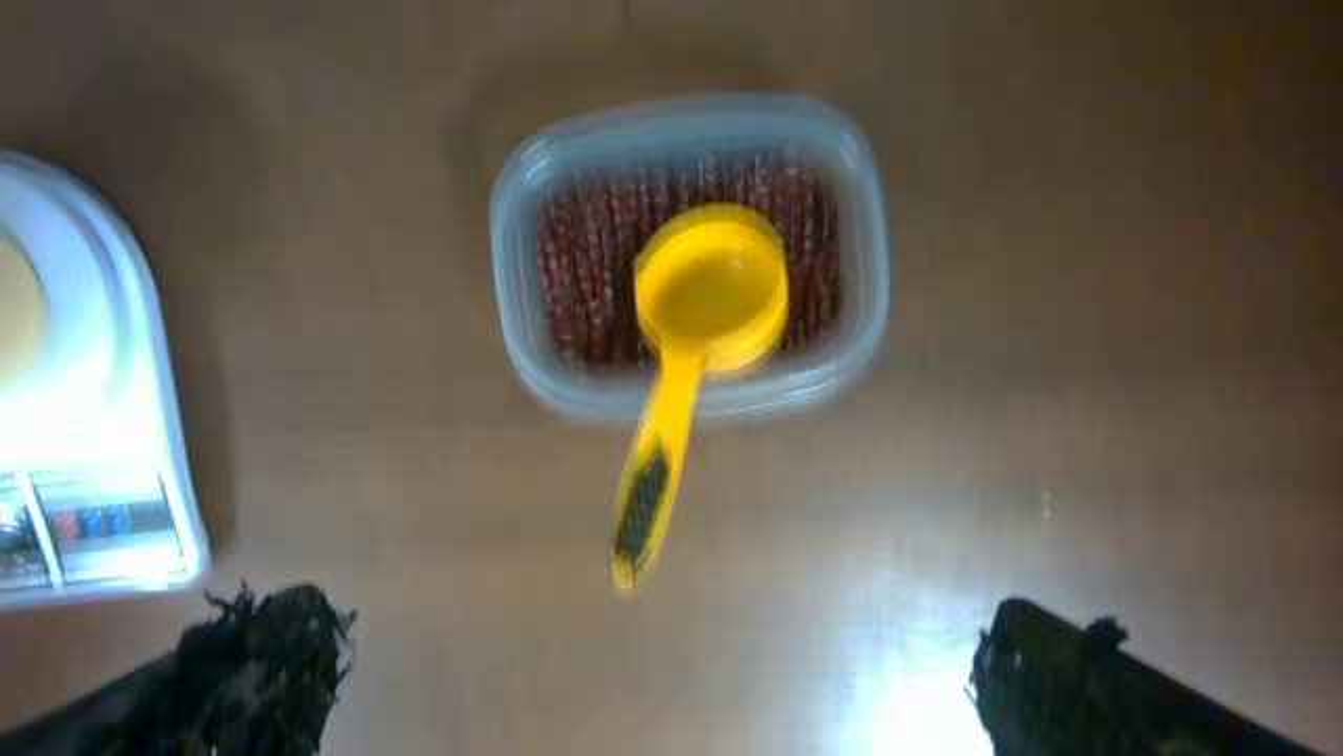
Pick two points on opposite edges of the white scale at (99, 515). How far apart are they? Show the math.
True size ≈ 20.6 cm
Opposite edges: (103, 202), (103, 595)
Apparent size = 595 - 202 = 393 px
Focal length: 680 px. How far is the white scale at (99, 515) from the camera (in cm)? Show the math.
Depth = focal length * true size / apparent size = 680 * 20.6 / 393 = 35.6 cm
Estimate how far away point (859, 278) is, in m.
0.29
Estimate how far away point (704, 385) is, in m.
0.28
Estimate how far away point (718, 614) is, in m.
0.36
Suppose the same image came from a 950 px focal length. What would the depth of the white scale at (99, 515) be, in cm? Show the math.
Depth = focal length * true size / apparent size = 950 * 20.6 / 393 = 49.8 cm
